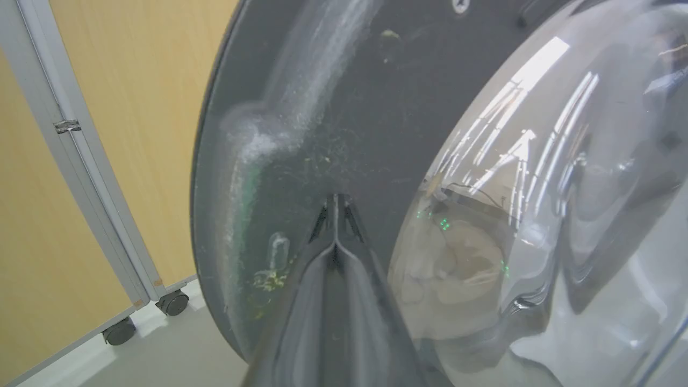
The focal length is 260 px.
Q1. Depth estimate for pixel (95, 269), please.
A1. approximately 56.4 centimetres

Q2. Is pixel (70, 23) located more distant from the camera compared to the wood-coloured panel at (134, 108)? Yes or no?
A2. no

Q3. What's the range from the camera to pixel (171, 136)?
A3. approximately 57.8 centimetres

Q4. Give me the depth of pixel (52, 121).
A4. approximately 44.5 centimetres

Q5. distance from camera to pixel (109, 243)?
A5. approximately 56.8 centimetres

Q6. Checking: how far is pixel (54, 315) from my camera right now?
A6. approximately 53.5 centimetres

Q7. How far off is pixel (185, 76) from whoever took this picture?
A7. approximately 55.3 centimetres

